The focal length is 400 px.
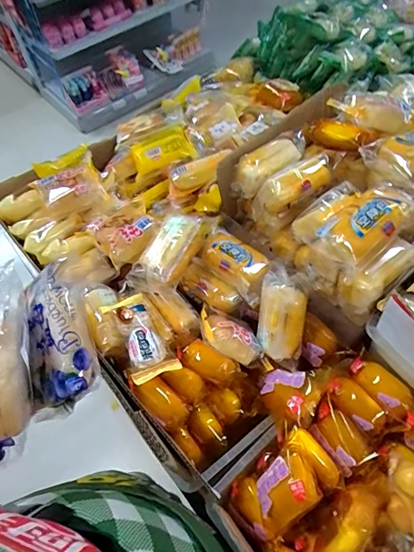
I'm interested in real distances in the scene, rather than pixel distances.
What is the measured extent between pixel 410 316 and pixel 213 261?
0.931 ft

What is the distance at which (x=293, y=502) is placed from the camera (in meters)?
0.442

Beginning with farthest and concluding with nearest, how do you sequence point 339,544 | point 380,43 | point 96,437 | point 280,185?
point 96,437, point 380,43, point 280,185, point 339,544

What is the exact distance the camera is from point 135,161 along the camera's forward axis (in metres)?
0.715

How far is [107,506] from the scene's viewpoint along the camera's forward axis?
1.143 feet

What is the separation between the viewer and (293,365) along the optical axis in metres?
0.556

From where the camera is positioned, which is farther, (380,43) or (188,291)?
(380,43)

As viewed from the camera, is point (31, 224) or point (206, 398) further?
point (31, 224)

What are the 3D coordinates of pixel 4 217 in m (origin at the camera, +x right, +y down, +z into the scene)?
(-0.347, -0.100, 0.678)

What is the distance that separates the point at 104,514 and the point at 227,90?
76.5 cm

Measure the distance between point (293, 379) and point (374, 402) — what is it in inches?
4.36

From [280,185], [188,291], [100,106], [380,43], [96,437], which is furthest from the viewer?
[100,106]

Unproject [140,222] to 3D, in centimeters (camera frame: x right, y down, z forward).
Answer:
(-10.3, -8.3, 61.2)

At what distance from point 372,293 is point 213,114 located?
1.498ft

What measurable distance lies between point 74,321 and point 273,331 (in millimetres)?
301

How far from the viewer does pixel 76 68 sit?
6.647 feet

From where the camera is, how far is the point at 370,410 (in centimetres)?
51.1

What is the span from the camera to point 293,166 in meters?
0.595

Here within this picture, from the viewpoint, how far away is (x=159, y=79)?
2.237m

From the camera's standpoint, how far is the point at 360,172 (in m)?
0.618

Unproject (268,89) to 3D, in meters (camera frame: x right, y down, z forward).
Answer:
(0.117, -0.353, 0.752)

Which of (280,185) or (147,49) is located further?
(147,49)

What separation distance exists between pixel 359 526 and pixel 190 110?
2.418 ft
